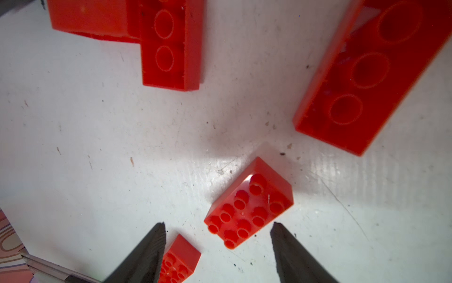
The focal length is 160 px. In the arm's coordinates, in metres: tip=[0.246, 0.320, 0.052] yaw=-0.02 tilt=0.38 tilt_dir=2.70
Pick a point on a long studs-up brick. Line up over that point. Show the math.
Long studs-up brick: at (249, 208)
Going straight down, the gripper lands at: (231, 208)
Offset right in the picture ≈ 0.013 m
Offset up in the picture ≈ 0.001 m
Picture right, in the arm's axes = (cos(yaw), sin(yaw)) = (cos(-0.02), sin(-0.02)) = (1.000, -0.020)
Picture up, in the arm's axes = (-sin(yaw), cos(yaw)) = (0.020, 1.000)
Move = offset right × picture right + offset up × picture up = 0.013 × (1.000, -0.020) + 0.001 × (0.020, 1.000) = (0.013, 0.001) m
Goal = tip + move = (0.246, 0.320) + (0.013, 0.001) = (0.259, 0.321) m
Distance to move = √(0.013² + 0.001²) = 0.013 m
Lined up before moving (within 0.02 m)? 0.013 < 0.02, so yes
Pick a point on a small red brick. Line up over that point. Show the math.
Small red brick: at (180, 257)
Going straight down, the gripper lands at: (231, 208)
Offset right in the picture ≈ -0.052 m
Offset up in the picture ≈ -0.074 m
Picture right, in the arm's axes = (cos(yaw), sin(yaw)) = (cos(-0.02), sin(-0.02)) = (1.000, -0.020)
Picture up, in the arm's axes = (-sin(yaw), cos(yaw)) = (0.020, 1.000)
Move = offset right × picture right + offset up × picture up = -0.052 × (1.000, -0.020) + (-0.074) × (0.020, 1.000) = (-0.053, -0.073) m
Goal = tip + move = (0.246, 0.320) + (-0.053, -0.073) = (0.193, 0.247) m
Distance to move = √((-0.053)² + (-0.073)²) = 0.090 m
Lined up before moving (within 0.02 m)? 0.090 ≥ 0.02, so no
